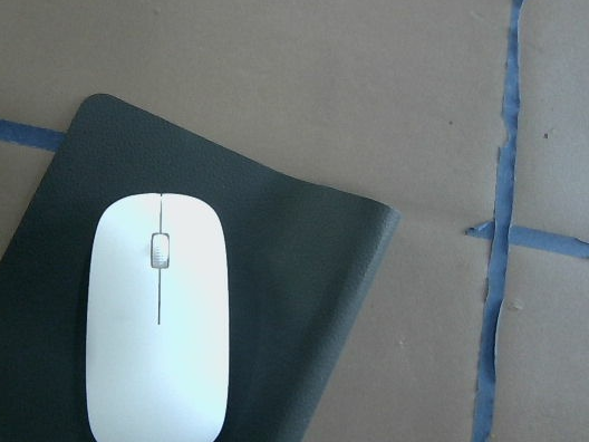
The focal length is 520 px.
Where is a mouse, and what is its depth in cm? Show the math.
Pixel: (158, 300)
Edge pixels: (87, 327), (228, 327)
Size in pixels = 228 - 87 = 141 px
Real size ≈ 5.8 cm
Distance from the camera = focal length * real size / size in pixels = 520 * 5.8 / 141 = 21.4 cm
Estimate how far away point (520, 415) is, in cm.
25.4
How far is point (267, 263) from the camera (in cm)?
24.3
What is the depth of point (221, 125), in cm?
25.4
